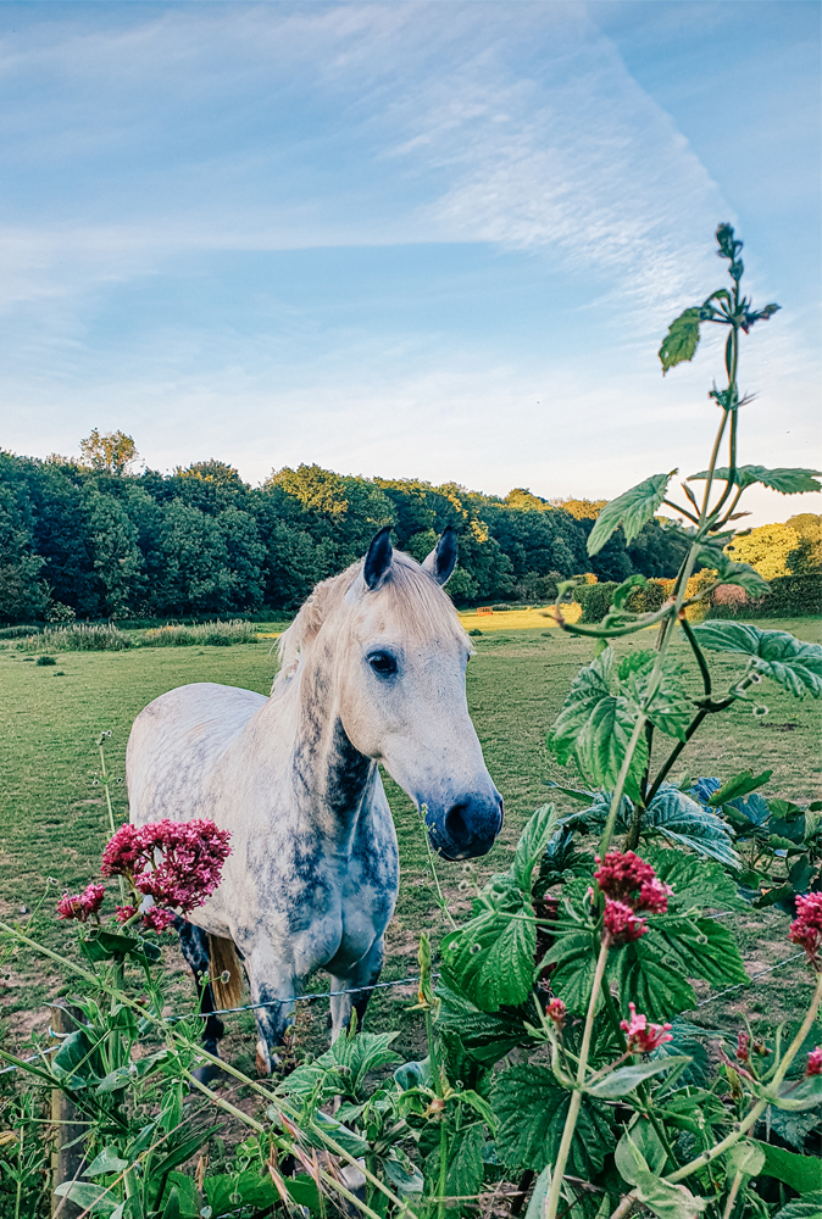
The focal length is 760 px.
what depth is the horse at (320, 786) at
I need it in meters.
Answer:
1.90 m
